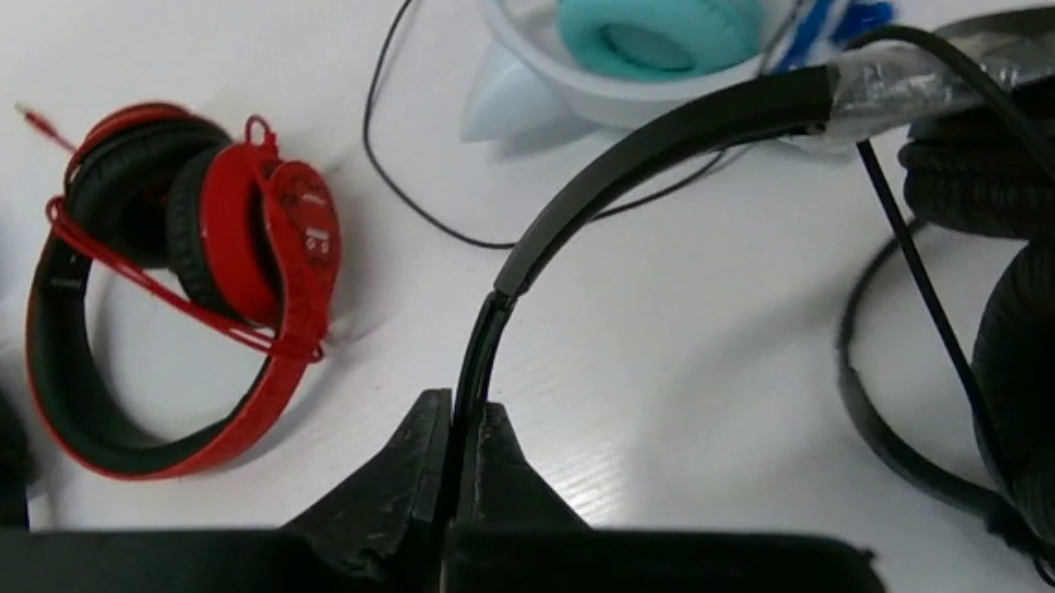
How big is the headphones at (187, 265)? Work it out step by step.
Real size: about 17.3 cm
Edges: (148, 477), (213, 125)
Size in pixels = sqrt((213 - 148)^2 + (477 - 125)^2) = 358 px
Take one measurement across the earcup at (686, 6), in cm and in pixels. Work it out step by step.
Real size: about 8.2 cm
Edges: (558, 6), (760, 6)
Size in pixels = 760 - 558 = 202 px
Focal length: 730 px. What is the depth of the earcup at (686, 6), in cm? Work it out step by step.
Distance = focal length * real size / size in pixels = 730 * 8.2 / 202 = 29.6 cm
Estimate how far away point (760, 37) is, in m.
0.302
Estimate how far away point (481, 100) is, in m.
0.329
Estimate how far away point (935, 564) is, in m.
0.281
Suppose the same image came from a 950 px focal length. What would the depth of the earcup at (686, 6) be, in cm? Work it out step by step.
Distance = focal length * real size / size in pixels = 950 * 8.2 / 202 = 38.6 cm
